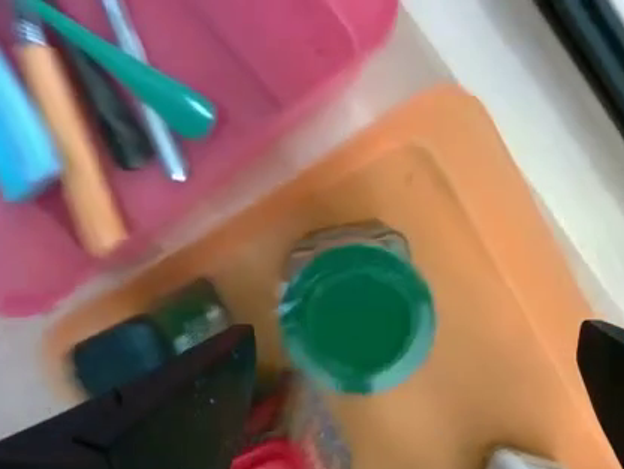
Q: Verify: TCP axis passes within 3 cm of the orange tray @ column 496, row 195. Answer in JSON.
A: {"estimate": false}
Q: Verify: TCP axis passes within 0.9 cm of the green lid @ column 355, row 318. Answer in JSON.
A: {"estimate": false}
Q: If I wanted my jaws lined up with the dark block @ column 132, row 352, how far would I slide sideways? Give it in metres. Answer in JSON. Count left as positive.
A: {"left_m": 0.093}
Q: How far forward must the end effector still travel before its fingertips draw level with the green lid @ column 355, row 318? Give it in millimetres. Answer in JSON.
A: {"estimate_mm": 28}
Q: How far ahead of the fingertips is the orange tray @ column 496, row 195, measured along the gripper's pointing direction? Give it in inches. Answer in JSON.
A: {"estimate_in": 5.9}
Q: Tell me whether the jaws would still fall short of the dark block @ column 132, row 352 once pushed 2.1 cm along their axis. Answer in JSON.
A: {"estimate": true}
